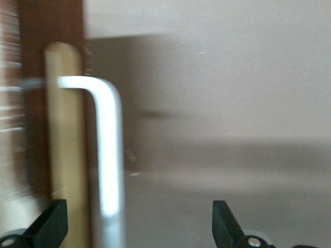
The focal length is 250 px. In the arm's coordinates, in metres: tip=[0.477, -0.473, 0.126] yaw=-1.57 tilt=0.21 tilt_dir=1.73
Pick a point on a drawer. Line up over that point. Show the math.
Drawer: pixel (33, 116)
Spot straight below the gripper: (171, 150)
Error right in the image ≈ -0.060 m
Error up in the image ≈ 0.062 m
Image right, in the arm's axes = (cos(yaw), sin(yaw)) = (cos(-1.57), sin(-1.57)) = (0.001, -1.000)
Image up, in the arm's axes = (-sin(yaw), cos(yaw)) = (1.000, 0.001)
Move = error right × image right + error up × image up = -0.060 × (0.001, -1.000) + 0.062 × (1.000, 0.001) = (0.062, 0.060) m
Target = tip + move = (0.477, -0.473) + (0.062, 0.060) = (0.539, -0.413) m
Distance to move = √(0.062² + 0.060²) = 0.086 m
Lined up to begin with (within 0.02 m)? 0.086 ≥ 0.02, so no
